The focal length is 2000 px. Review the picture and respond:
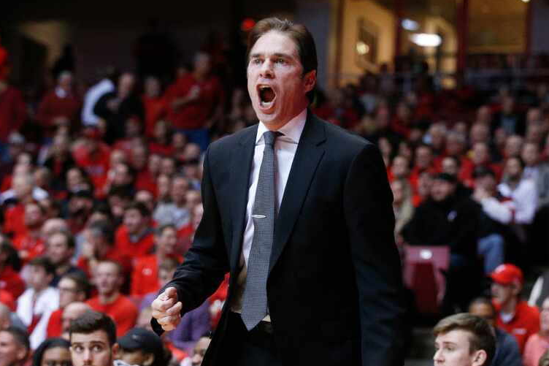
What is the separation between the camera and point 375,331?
547 centimetres

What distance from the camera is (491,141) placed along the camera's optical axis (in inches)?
949

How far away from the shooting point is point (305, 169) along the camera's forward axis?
18.9 ft

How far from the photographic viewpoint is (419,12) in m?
35.5

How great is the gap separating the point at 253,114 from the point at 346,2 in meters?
8.46

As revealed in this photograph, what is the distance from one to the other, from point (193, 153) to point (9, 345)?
35.1ft

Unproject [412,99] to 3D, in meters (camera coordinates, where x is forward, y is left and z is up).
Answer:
(28.81, -1.99, 1.20)

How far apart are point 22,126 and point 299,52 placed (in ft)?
74.2

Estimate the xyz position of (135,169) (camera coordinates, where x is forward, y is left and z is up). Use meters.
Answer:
(23.35, 1.63, 0.15)

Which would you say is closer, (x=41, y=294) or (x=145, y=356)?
(x=145, y=356)

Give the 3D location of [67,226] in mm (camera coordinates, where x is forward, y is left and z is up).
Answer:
(19700, 2040, -425)

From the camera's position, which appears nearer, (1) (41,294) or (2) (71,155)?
(1) (41,294)

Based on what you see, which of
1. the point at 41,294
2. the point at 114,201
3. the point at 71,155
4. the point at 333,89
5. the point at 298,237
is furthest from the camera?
the point at 333,89

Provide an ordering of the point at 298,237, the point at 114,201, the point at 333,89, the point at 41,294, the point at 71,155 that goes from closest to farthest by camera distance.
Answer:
the point at 298,237 → the point at 41,294 → the point at 114,201 → the point at 71,155 → the point at 333,89

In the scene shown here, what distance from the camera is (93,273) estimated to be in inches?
665

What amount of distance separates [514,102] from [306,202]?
2107 cm

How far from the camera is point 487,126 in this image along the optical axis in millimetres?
24848

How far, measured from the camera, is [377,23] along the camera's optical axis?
119 feet

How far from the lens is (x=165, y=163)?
22.5 meters

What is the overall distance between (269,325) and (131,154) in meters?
18.2

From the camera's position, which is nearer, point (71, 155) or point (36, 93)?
point (71, 155)

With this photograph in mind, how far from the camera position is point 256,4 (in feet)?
126

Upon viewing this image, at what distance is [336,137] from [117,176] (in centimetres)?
1634
